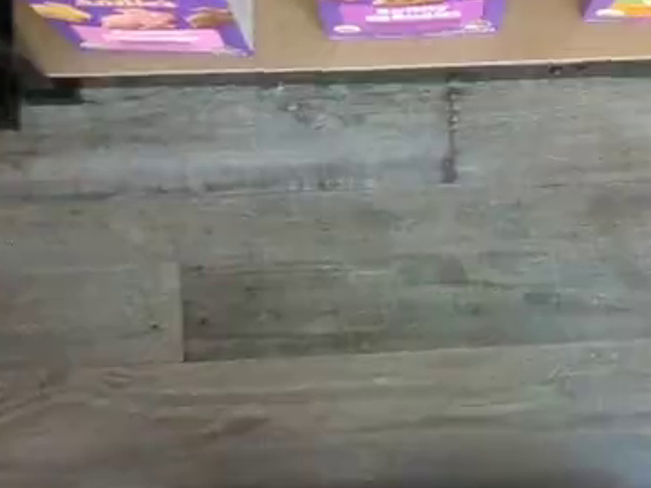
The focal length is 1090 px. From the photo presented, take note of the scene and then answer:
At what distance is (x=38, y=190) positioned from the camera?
971 mm

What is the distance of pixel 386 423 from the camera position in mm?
915

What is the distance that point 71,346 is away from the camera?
3.114ft

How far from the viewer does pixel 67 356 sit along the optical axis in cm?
94.8

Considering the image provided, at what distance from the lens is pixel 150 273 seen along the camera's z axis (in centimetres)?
95.2

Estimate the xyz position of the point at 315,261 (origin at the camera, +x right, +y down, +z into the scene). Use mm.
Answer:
(-9, 15, 941)

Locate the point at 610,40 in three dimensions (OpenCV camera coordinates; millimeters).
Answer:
(227, -162, 876)

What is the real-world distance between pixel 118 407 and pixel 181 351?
72 millimetres

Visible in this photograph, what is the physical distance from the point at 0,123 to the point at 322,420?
14.62 inches

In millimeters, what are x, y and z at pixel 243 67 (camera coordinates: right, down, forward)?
(-65, -141, 899)

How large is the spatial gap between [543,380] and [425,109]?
0.255m

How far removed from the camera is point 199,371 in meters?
0.936

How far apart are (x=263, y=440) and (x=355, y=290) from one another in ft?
0.493

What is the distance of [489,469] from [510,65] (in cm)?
34.7

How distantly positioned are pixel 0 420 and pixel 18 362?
51 millimetres

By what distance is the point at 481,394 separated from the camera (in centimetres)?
91.1

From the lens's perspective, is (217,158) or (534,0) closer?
(534,0)

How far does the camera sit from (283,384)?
0.928 m

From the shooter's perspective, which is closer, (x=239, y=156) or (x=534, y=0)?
(x=534, y=0)

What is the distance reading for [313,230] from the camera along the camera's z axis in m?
0.945
